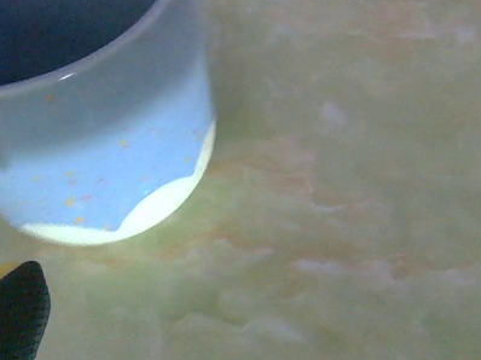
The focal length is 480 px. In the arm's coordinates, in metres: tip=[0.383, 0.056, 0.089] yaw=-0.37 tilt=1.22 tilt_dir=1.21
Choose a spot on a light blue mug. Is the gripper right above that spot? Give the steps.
Light blue mug: at (35, 92)
Going straight down, the gripper lands at: (278, 355)
Gap right in the image ≈ -0.053 m
Gap up in the image ≈ 0.029 m
Image right, in the arm's axes = (cos(yaw), sin(yaw)) = (cos(-0.37), sin(-0.37)) = (0.932, -0.362)
Image up, in the arm's axes = (-sin(yaw), cos(yaw)) = (0.362, 0.932)
Move = gap right * image right + gap up * image up = -0.053 * (0.932, -0.362) + 0.029 * (0.362, 0.932) = (-0.039, 0.046) m
New position = tip + move = (0.383, 0.056) + (-0.039, 0.046) = (0.344, 0.102) m
Distance to move = sqrt((-0.039)^2 + 0.046^2) = 0.060 m
Lined up (within 0.02 m)? 0.060 >= 0.02, so no
